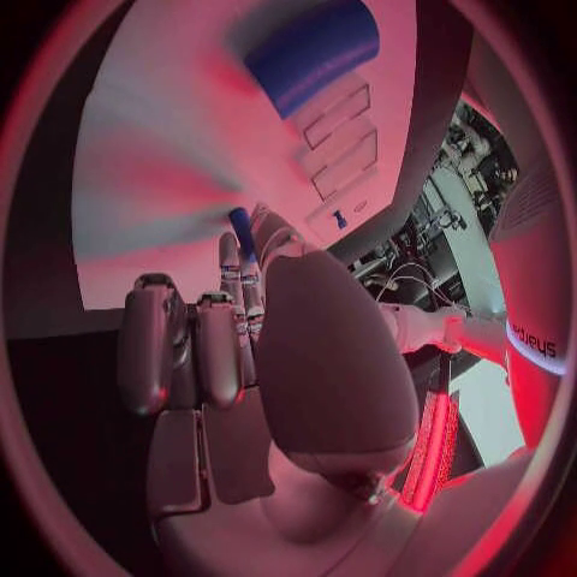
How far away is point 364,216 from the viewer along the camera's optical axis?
0.291 meters

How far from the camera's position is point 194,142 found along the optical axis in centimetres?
7.5

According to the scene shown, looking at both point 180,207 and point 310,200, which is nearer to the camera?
point 180,207

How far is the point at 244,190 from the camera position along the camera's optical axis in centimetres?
12.8

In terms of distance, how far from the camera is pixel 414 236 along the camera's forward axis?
1.835 ft

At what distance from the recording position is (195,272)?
19.3cm

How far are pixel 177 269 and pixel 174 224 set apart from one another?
67mm

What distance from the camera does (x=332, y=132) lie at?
9.8cm

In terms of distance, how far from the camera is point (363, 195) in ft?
0.701

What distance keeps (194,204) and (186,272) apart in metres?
0.095

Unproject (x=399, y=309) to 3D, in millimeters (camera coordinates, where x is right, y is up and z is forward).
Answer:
(322, -50, 388)

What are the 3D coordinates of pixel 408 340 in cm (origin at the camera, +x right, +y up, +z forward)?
(34.1, -11.9, 36.6)

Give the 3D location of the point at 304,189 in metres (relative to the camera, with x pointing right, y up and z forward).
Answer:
(0.021, 0.084, 0.161)

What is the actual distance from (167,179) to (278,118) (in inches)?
3.20

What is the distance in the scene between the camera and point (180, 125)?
0.062 metres

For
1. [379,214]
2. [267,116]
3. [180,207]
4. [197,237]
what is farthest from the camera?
[379,214]

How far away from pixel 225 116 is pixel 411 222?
2.513 feet

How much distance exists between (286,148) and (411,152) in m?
0.203

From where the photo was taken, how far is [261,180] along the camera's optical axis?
0.419ft

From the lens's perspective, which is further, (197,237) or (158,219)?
(197,237)

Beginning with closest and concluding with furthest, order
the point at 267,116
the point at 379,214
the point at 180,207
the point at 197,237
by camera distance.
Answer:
the point at 267,116 < the point at 180,207 < the point at 197,237 < the point at 379,214

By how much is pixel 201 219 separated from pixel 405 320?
1.617ft

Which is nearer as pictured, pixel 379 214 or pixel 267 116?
pixel 267 116
